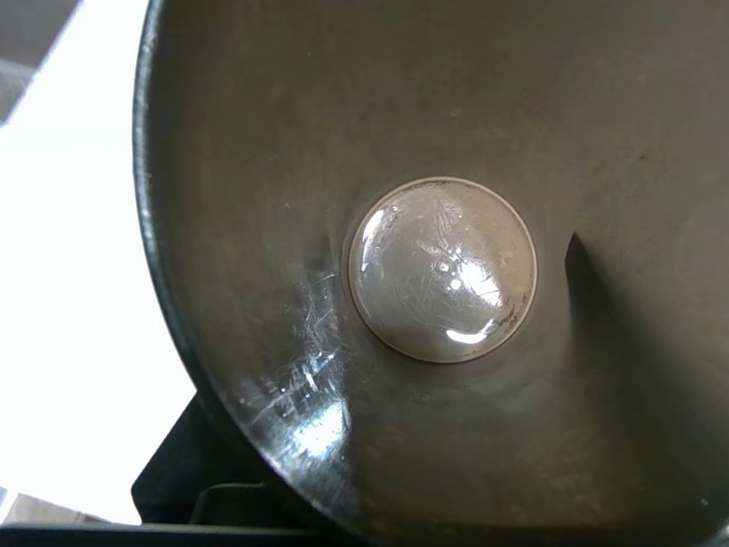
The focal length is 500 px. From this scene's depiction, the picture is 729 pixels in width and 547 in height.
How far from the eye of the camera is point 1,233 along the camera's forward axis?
0.229 meters

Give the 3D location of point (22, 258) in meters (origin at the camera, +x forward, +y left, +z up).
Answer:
(0.224, 0.145, 0.006)

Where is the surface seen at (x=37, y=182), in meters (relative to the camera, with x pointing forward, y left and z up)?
(0.236, 0.146, 0.041)

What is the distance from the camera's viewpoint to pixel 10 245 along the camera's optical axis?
0.227 metres

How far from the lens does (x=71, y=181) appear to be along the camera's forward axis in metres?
0.235

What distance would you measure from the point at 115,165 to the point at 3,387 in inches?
4.07

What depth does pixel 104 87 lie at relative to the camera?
0.250m

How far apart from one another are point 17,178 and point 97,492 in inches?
5.66

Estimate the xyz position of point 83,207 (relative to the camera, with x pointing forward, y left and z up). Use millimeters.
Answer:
(231, 124, 29)

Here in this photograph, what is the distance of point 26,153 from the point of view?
0.241 metres

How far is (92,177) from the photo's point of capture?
236mm

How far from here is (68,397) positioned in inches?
8.04

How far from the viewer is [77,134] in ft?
0.796

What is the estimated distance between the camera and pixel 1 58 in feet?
1.905

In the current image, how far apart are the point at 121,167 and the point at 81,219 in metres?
0.029

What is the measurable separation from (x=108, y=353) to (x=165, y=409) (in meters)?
0.034
